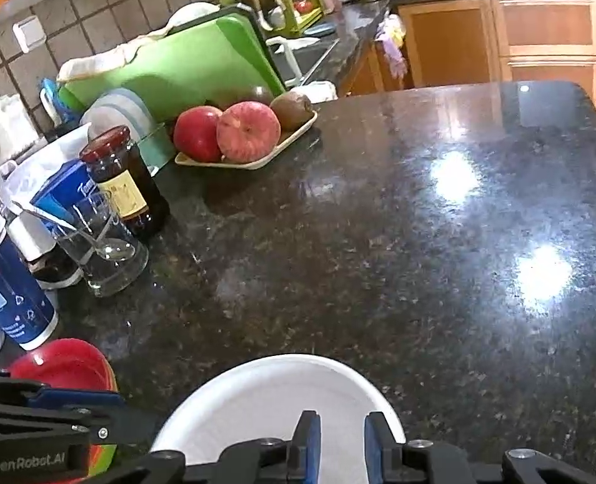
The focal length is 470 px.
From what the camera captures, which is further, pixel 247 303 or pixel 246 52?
pixel 246 52

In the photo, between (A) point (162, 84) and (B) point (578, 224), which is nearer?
(B) point (578, 224)

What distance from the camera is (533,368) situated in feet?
0.845

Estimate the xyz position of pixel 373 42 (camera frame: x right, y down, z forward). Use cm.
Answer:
(29.0, -82.8, 178.2)

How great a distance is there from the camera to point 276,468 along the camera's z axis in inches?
3.55

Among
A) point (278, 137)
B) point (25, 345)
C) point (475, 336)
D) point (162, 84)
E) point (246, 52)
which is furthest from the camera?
point (162, 84)

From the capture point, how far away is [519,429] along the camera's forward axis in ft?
0.755

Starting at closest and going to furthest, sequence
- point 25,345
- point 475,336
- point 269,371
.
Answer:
point 269,371 → point 475,336 → point 25,345

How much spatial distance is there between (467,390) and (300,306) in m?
0.154

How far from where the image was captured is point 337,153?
55.6 cm

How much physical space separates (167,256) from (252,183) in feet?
0.456

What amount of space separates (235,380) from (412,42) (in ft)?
8.212

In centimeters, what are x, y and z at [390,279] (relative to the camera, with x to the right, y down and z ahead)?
(7.3, 2.9, 36.2)

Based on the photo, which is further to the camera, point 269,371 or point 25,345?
point 25,345

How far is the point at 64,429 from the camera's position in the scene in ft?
0.490

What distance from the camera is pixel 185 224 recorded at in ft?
1.777

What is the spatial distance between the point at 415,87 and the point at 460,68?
28.7cm

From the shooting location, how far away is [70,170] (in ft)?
1.789

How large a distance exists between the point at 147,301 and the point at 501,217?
34.3cm

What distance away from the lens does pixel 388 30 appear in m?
1.923

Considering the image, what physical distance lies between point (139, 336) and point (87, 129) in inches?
13.58

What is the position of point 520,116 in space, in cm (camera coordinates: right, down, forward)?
(26.5, -16.2, 51.2)

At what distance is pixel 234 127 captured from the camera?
55.4cm
